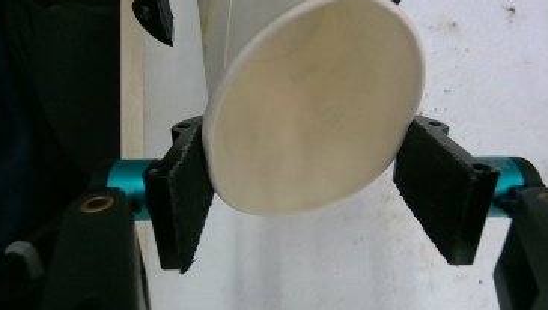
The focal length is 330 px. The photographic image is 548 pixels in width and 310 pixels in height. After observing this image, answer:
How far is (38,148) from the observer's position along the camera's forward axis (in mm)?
282

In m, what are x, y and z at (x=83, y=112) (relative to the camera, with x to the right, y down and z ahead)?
(-0.175, -0.040, 0.303)

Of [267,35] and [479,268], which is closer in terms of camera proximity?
[267,35]

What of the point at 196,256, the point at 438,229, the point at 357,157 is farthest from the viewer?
the point at 196,256

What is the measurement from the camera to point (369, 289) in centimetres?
19.1

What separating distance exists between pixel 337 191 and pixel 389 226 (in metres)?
0.099

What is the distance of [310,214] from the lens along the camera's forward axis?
0.641 ft

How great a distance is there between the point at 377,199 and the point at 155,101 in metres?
0.147

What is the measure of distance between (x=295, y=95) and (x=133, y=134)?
0.389 ft

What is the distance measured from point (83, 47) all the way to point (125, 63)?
0.148 m

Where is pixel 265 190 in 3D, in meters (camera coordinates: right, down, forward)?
(-0.003, 0.012, 0.107)

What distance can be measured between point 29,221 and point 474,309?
0.336 meters

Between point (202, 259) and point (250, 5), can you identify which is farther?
point (202, 259)

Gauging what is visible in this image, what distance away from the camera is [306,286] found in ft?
0.618

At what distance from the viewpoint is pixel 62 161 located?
11.74 inches

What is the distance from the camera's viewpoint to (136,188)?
7.9 cm

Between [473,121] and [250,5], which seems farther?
[473,121]

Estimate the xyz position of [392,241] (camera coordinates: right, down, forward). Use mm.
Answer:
(72, 53, 198)

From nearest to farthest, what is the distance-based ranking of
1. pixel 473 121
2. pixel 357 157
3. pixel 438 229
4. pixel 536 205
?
pixel 536 205, pixel 438 229, pixel 357 157, pixel 473 121

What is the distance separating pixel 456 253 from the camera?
0.082 metres

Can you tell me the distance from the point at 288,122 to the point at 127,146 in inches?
4.66

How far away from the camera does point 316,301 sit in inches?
7.38

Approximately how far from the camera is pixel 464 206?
76 millimetres
